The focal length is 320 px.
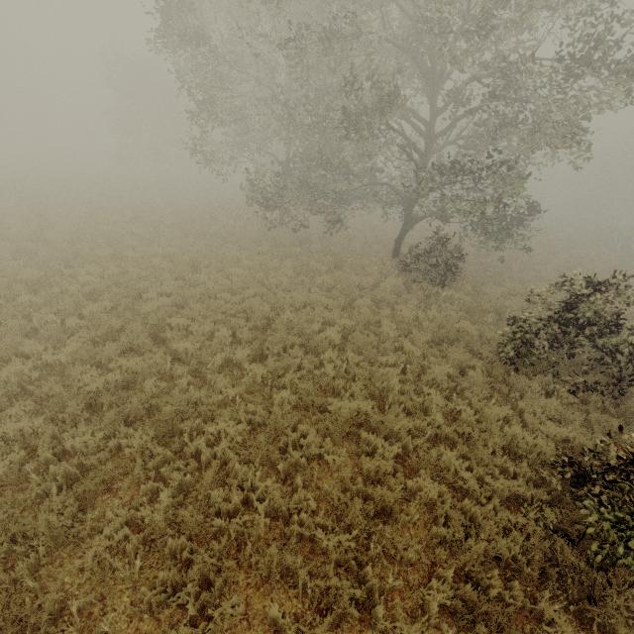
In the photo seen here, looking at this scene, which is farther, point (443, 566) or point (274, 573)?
point (443, 566)

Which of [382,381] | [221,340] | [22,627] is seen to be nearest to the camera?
[22,627]

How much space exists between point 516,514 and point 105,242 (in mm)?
16995

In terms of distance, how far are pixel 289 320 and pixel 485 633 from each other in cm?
757

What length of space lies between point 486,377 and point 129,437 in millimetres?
8673

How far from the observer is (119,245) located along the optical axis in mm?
13328

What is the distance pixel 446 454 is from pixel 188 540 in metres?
4.28

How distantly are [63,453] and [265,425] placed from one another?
11.3 ft

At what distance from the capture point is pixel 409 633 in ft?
11.8

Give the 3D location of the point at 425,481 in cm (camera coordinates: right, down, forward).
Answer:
(178, 271, 520)

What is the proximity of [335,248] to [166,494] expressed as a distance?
14.7 meters

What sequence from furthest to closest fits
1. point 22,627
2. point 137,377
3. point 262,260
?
point 262,260
point 137,377
point 22,627

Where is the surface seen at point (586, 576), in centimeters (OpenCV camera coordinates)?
(352, 338, 413)

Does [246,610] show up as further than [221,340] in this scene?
No

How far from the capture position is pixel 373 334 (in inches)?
370

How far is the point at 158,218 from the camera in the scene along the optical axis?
1928 cm

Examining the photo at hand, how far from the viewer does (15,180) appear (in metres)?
24.7

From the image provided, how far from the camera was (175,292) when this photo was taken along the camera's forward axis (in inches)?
425

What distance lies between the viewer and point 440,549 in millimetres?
4582

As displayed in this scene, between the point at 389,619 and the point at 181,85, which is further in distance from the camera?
the point at 181,85

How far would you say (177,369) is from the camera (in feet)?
24.0

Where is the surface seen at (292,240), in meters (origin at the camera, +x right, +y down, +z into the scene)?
(-1.45, -4.58, 18.91)
